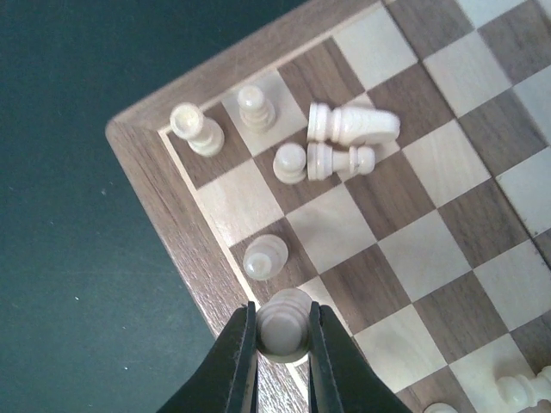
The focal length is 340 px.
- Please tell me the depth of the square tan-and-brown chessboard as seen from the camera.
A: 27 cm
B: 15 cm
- B
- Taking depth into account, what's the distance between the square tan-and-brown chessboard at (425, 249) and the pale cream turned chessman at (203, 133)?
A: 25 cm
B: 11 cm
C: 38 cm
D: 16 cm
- B
